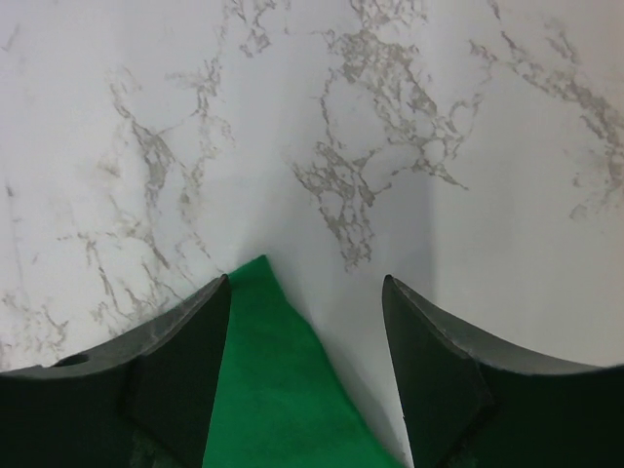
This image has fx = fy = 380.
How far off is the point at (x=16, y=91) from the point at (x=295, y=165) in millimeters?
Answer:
I get 129 millimeters.
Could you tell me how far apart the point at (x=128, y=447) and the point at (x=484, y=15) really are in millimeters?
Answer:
~176 millimeters
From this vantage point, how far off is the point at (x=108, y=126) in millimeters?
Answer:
Depth: 164 millimeters.
